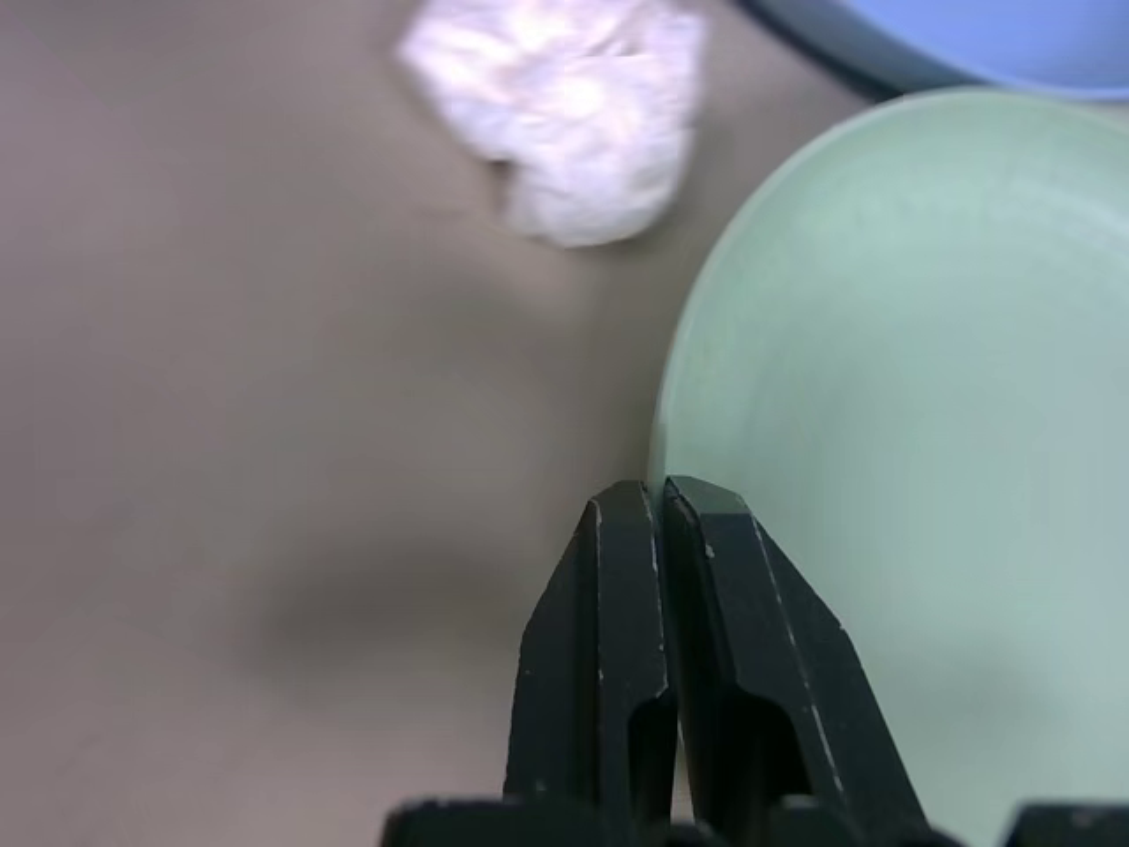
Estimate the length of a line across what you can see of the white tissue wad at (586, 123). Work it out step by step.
Actual size: about 5.3 cm
Opposite edges: (447, 123), (692, 123)
Size in the image = 692 - 447 = 245 px
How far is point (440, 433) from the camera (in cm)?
12.7
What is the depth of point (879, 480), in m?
0.13
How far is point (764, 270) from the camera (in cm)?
12.9
